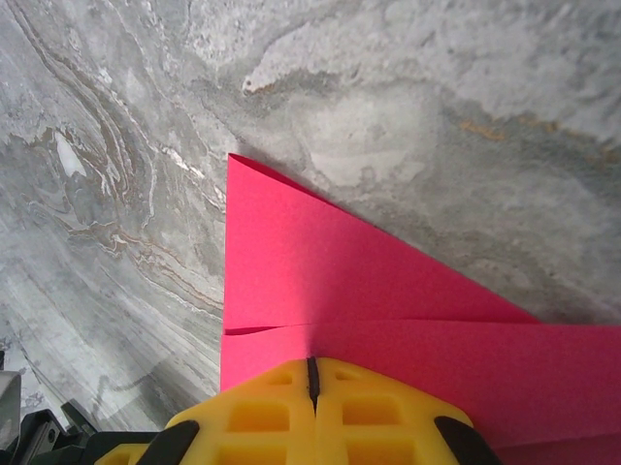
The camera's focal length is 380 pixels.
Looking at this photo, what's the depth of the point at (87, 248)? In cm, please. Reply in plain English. I'd estimate 17 cm.
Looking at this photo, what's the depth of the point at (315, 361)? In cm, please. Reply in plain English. I'd estimate 9 cm.
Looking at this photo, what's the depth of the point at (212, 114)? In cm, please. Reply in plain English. I'd estimate 8 cm.
